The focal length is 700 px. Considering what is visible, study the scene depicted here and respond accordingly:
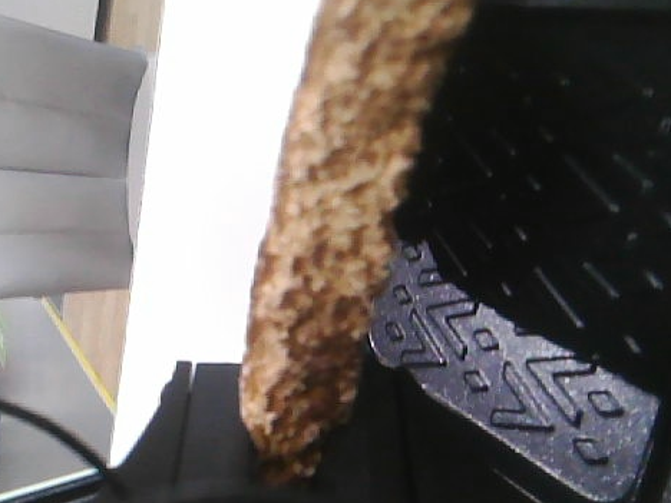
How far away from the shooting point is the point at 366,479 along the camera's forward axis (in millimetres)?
88

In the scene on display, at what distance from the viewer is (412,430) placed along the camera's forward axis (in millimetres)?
94

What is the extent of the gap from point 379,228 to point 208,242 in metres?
0.342

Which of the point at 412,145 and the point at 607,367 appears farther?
the point at 607,367

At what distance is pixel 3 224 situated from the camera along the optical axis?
4.003 feet

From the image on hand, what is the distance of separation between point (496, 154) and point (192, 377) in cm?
10.3

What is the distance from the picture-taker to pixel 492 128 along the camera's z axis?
0.580ft

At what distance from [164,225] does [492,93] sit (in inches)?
12.96

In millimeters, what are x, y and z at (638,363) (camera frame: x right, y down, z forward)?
(60, 22, 146)

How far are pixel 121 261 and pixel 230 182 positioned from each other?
3.124 ft

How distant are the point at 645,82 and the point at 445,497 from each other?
0.329ft

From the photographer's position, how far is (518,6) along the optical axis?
16.8cm

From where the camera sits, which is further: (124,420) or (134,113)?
(134,113)

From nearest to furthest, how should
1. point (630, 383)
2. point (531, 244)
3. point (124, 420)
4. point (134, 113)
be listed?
point (630, 383), point (531, 244), point (124, 420), point (134, 113)

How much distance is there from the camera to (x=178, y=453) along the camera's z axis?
88 millimetres

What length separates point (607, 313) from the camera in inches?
5.97

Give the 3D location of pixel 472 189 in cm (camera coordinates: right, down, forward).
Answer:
(3.5, -1.6, 18.3)

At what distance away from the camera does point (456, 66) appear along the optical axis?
0.186 m

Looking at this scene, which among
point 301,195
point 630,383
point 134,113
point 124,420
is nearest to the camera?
point 301,195

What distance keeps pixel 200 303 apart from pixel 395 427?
33.7cm

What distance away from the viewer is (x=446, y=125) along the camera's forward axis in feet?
0.622

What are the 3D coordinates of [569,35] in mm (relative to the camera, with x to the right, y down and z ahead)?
(51, -47, 158)
